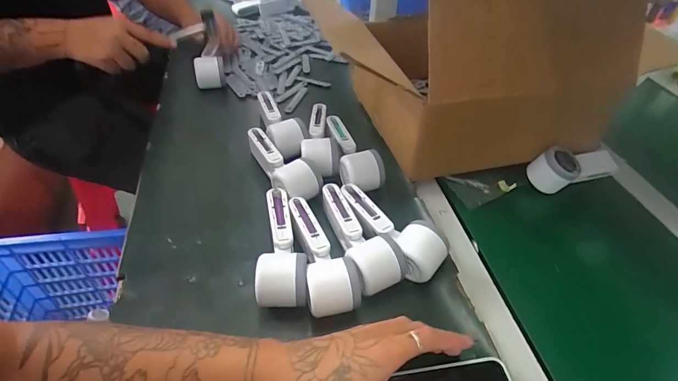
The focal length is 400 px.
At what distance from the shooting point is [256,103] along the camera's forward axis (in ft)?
2.545

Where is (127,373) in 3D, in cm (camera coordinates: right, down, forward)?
(-17.5, 15.1, 32.8)

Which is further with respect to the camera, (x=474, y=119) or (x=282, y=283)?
(x=474, y=119)

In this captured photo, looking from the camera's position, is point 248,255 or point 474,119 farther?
point 474,119

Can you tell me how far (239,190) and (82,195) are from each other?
1.162 meters

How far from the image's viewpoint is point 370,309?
0.443 metres

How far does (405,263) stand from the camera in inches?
18.03

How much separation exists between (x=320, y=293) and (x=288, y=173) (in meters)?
0.186

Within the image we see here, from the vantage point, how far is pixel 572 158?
1.924ft

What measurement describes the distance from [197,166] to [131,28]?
285mm

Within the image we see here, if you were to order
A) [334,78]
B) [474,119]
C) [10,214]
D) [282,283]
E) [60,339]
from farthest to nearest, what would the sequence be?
1. [10,214]
2. [334,78]
3. [474,119]
4. [282,283]
5. [60,339]

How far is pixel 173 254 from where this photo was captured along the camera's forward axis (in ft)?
1.650

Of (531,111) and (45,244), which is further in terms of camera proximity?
(45,244)

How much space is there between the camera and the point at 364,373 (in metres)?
0.327

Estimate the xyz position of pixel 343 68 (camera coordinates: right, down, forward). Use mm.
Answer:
(9, -260, 843)

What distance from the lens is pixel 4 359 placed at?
310 mm

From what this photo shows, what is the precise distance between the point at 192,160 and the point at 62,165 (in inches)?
17.17

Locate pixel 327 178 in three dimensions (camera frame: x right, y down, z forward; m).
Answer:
(-0.017, -0.019, 0.601)

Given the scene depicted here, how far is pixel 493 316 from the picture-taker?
0.451 metres

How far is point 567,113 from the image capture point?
0.627 m

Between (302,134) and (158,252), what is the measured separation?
0.264 m

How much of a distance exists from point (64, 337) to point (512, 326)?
1.459 ft

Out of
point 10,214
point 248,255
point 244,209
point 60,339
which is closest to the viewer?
point 60,339
